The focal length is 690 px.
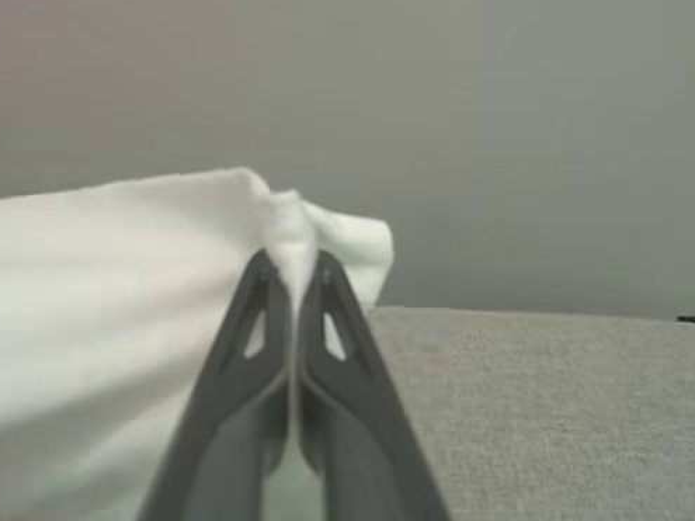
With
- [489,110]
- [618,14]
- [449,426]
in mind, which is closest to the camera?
[449,426]

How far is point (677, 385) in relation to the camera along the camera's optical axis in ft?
0.951

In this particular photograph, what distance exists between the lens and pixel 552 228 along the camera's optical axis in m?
0.445

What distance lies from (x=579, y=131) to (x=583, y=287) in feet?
0.435

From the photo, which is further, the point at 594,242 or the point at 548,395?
the point at 594,242

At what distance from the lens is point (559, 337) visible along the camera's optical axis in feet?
0.994

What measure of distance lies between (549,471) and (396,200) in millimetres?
214

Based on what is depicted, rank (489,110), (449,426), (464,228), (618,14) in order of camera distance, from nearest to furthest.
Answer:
1. (449,426)
2. (618,14)
3. (489,110)
4. (464,228)

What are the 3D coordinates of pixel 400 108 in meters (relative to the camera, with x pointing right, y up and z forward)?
(0.029, 0.083, 0.378)

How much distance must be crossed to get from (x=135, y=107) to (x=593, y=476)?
0.285 meters

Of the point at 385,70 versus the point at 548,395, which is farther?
the point at 385,70

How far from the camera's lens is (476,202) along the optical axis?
16.86 inches

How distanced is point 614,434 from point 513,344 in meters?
0.050

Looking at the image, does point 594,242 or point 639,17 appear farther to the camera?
point 594,242

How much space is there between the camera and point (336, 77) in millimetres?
363

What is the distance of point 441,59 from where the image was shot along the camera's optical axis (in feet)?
1.168

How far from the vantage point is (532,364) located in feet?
0.935

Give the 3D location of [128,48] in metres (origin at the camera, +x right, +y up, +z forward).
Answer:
(-0.115, 0.111, 0.345)

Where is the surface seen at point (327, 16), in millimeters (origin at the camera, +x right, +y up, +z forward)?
(-9, 122, 336)

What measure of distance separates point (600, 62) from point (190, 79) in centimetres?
21.3

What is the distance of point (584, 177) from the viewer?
0.415 meters

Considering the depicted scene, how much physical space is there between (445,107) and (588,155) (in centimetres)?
9.0

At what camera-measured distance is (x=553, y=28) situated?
1.131ft
